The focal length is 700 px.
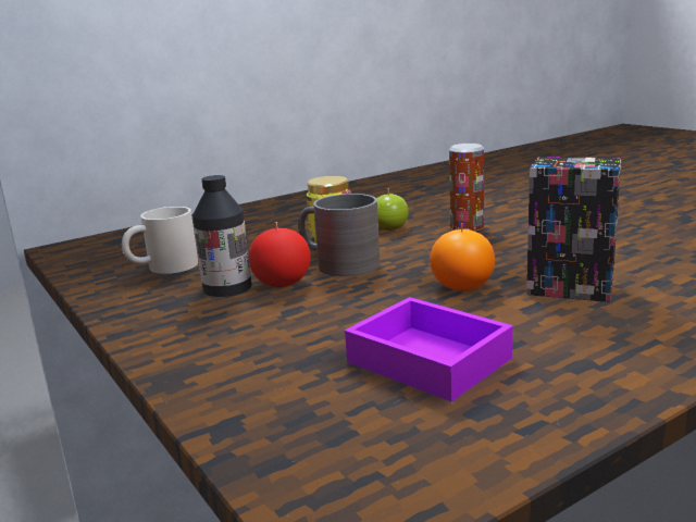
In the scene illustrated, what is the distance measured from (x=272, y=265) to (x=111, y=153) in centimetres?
49.0

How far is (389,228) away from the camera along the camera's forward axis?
1.126 m

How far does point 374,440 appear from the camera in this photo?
1.902ft

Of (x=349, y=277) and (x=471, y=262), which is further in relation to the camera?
(x=349, y=277)

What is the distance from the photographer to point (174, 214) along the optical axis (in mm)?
1050

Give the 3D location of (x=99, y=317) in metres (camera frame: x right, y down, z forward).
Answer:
(-0.310, 0.070, 0.870)

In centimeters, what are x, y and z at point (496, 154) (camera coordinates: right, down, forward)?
(35.5, -25.3, 166.8)

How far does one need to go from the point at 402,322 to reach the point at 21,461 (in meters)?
1.757

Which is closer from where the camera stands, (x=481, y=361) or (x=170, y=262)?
(x=481, y=361)

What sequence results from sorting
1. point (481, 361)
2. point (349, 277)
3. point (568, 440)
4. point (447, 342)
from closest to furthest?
1. point (568, 440)
2. point (481, 361)
3. point (447, 342)
4. point (349, 277)

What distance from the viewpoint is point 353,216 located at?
0.924m

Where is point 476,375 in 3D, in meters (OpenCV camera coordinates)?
(0.121, 0.108, 0.655)

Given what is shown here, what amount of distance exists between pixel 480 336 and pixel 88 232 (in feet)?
2.590

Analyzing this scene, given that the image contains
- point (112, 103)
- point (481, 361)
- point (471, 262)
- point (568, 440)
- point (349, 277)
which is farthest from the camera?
point (112, 103)

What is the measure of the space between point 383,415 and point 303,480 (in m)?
0.107

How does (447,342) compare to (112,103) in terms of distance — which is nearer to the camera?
(447,342)

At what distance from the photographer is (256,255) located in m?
0.897

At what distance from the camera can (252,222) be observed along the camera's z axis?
1.239 metres

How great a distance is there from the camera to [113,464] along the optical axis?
1357mm

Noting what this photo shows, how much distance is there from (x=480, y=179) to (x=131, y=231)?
0.523m

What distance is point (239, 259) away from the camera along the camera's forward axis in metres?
0.904

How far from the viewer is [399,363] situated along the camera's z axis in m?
0.662

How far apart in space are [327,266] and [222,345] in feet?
0.764
